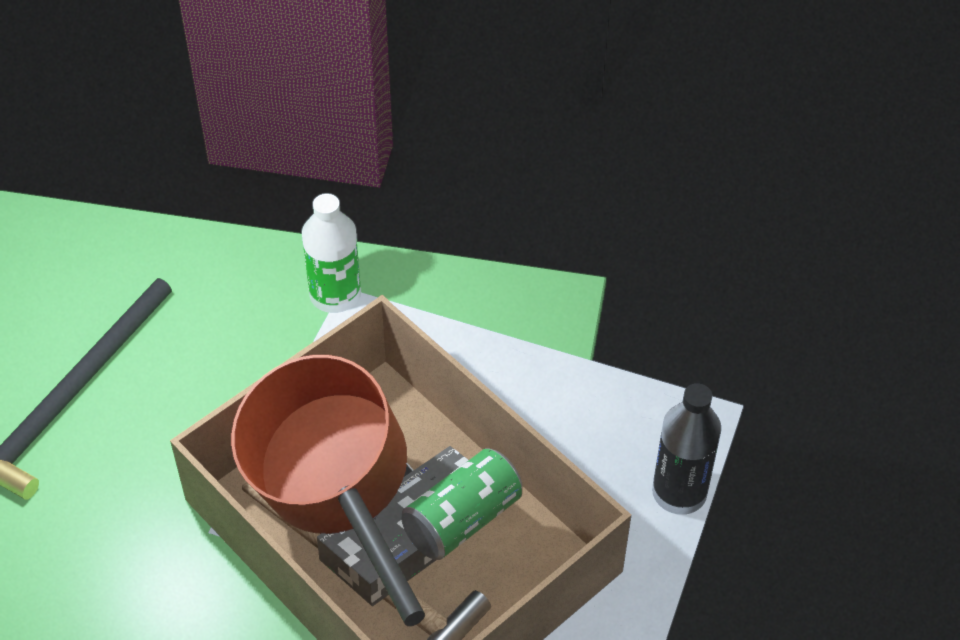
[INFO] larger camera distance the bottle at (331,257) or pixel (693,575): pixel (693,575)
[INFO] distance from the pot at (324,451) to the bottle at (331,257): 0.3 m
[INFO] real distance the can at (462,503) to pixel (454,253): 1.6 m
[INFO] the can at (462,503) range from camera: 1.7 m
